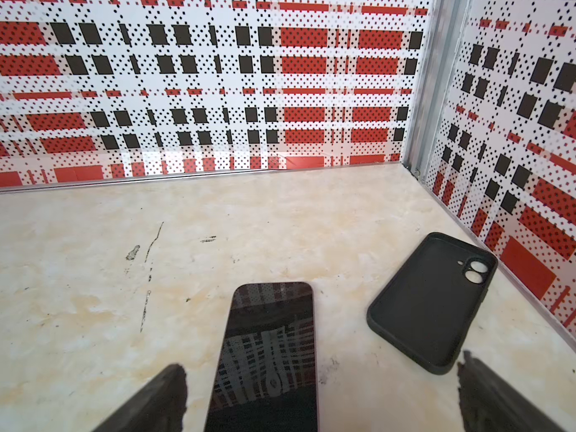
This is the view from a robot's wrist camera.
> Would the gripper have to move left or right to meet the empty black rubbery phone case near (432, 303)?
right
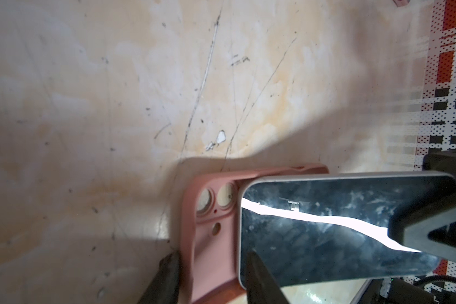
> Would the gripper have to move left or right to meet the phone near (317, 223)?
right
